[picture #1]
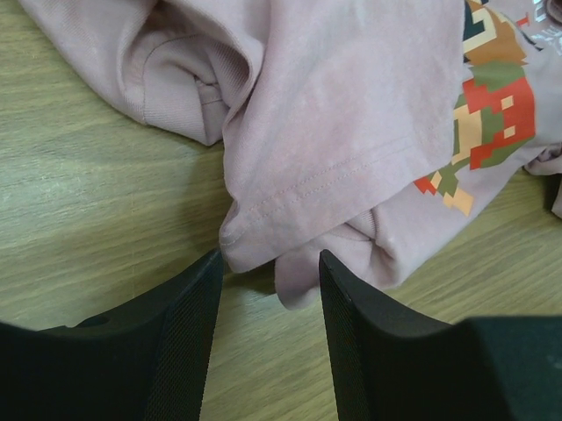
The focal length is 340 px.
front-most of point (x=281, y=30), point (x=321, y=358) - Point (x=281, y=30)
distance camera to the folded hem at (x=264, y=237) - 15.2 cm
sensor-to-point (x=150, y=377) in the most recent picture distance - 7.0 cm
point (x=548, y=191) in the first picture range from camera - 29.2 cm
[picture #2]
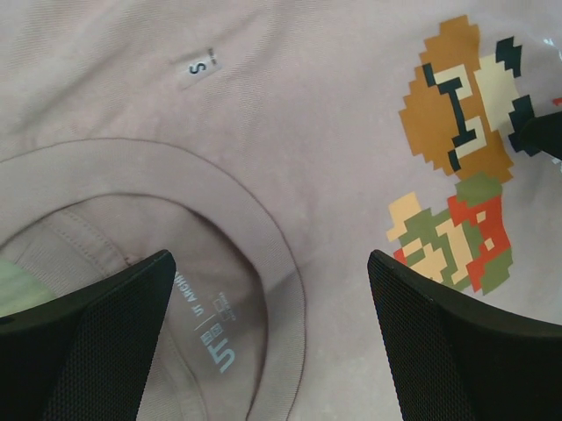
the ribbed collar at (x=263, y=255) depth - 17.0 cm
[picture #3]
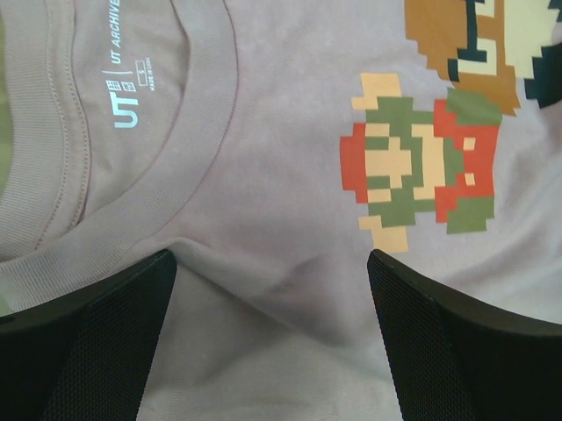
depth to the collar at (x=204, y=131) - 15.6 cm
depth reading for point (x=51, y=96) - 13.8 cm
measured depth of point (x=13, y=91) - 13.5 cm
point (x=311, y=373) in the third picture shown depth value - 17.1 cm
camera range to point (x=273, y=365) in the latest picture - 16.5 cm
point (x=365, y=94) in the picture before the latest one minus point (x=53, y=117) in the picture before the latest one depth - 5.5 cm
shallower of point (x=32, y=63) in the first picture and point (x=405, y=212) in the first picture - Point (x=32, y=63) in the first picture
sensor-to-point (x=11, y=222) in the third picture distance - 13.2 cm
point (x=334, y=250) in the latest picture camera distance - 17.1 cm
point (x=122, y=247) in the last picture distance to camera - 14.1 cm
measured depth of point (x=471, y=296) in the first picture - 24.8 cm
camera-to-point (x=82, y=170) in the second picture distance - 14.0 cm
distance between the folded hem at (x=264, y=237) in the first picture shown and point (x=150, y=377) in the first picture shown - 8.7 cm
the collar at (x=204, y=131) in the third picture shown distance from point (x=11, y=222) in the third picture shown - 8.4 cm
